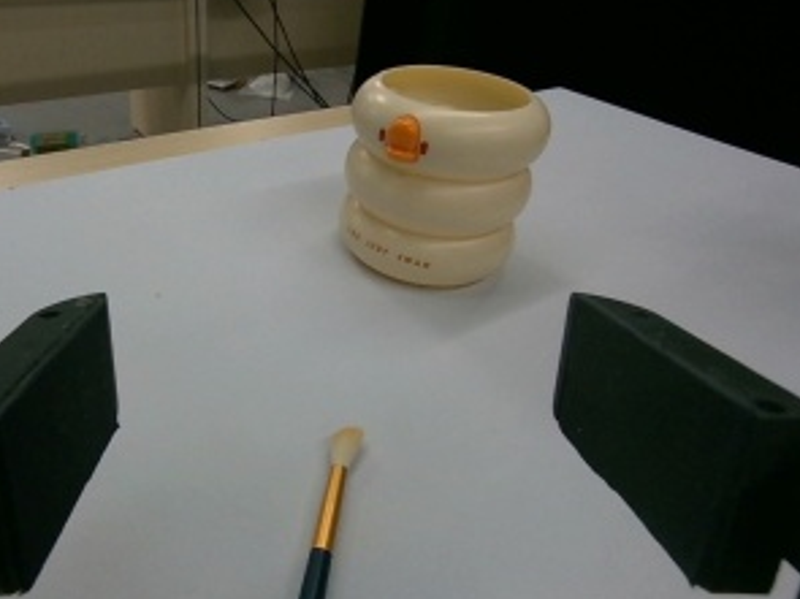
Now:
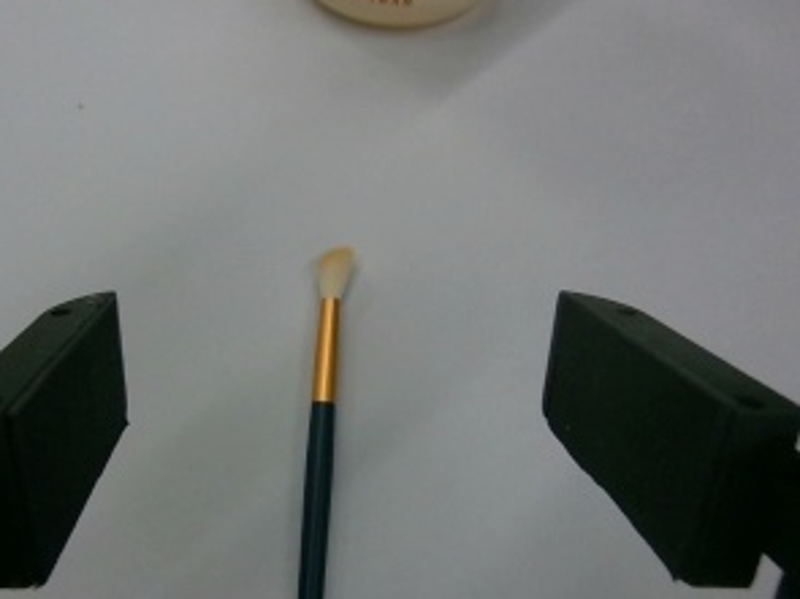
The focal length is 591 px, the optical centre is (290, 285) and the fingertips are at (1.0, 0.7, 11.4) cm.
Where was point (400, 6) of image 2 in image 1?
[420, 268]
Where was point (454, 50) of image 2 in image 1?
[464, 306]
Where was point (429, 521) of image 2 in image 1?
out of view
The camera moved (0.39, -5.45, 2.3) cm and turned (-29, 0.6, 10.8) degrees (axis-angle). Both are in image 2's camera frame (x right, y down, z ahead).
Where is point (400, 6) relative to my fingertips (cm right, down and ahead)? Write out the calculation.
Match in image 1: (420, 268)
Lens distortion: small
Corrected for the turn = (420, 268) rotated by (29, -0.6, -10.8) degrees = (397, -93)
Disparity in y = -93 - 6 = -99 px
Pixels from centre = -93 - 285 = -378 px
Depth = (focal length · move down - pixels from centre · move ahead) / disparity = (591 · (-5.45) - (-378) · 2.3) / (-99) = (-3220.95 - (-869.4)) / (-99) = -2351.55 / (-99) = 23.8 cm
Right of the camera = (x - centre x) · depth / focal length = (400 - 290) · 23.8 / 591 = 4.4 cm
Down from the camera = (y - centre y) · depth / focal length = (6 - 285) · 23.8 / 591 = -11.2 cm
From the fingertips = (right, down, depth) - fingertips = (4.4, -11.2, 23.8) - (1.0, 0.7, 11.4) = (3.4, -11.9, 12.4) cm
If I closed now, would that point be between the fingertips? no
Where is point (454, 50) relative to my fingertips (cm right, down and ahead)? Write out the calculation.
Match in image 1: (464, 306)
Lens distortion: small
Corrected for the turn = (464, 306) rotated by (29, -0.6, -10.8) degrees = (450, -53)
Disparity in y = -53 - 50 = -103 px
Pixels from centre = -53 - 285 = -338 px
Depth = (focal length · move down - pixels from centre · move ahead) / disparity = (591 · (-5.45) - (-338) · 2.3) / (-103) = (-3220.95 - (-777.4)) / (-103) = -2443.55 / (-103) = 23.7 cm
Right of the camera = (x - centre x) · depth / focal length = (454 - 290) · 23.7 / 591 = 6.6 cm
Down from the camera = (y - centre y) · depth / focal length = (50 - 285) · 23.7 / 591 = -9.4 cm
From the fingertips = (right, down, depth) - fingertips = (6.6, -9.4, 23.7) - (1.0, 0.7, 11.4) = (5.6, -10.1, 12.3) cm
If I closed now, would that point be between the fingertips? no
